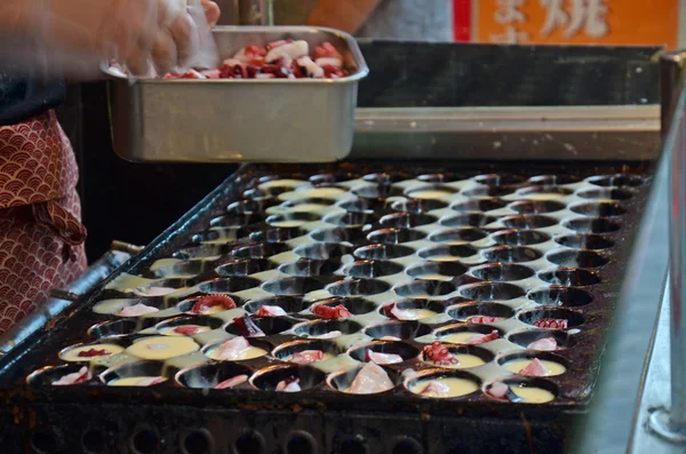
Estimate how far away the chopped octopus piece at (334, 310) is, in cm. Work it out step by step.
Opposite edges: (311, 311), (349, 311)
True size ≈ 2.7 cm
Size in the image = 349 - 311 = 38 px
Focal length ≈ 2170 px
Depth = focal length × true size / size in the image = 2170 × 2.7 / 38 = 154.2 cm
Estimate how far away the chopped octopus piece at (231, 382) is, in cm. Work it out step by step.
Opposite edges: (214, 388), (247, 375)
True size ≈ 2.3 cm
Size in the image = √((247 - 214)² + (388 - 375)²) = 35 px
Depth = focal length × true size / size in the image = 2170 × 2.3 / 35 = 142.6 cm
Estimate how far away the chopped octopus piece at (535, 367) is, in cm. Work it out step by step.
Opposite edges: (519, 372), (548, 374)
True size ≈ 1.9 cm
Size in the image = √((548 - 519)² + (374 - 372)²) = 29 px
Depth = focal length × true size / size in the image = 2170 × 1.9 / 29 = 142.2 cm
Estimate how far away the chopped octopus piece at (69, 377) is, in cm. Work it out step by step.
Opposite edges: (54, 385), (89, 369)
True size ≈ 2.5 cm
Size in the image = √((89 - 54)² + (385 - 369)²) = 38 px
Depth = focal length × true size / size in the image = 2170 × 2.5 / 38 = 142.8 cm
